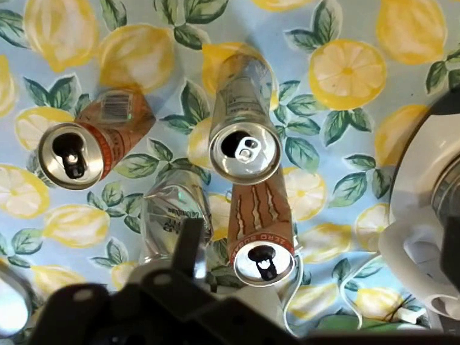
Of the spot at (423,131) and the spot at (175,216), the spot at (423,131) is lower.
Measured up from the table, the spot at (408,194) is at 4.2 centimeters.
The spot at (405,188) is 3.8 centimeters above the table.
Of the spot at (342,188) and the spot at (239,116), the spot at (342,188) is lower.
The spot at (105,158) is 14.3 centimeters above the table.
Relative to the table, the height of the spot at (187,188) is 3.8 centimeters.
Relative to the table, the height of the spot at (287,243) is 14.4 centimeters.
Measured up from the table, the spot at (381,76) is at 0.0 centimeters.
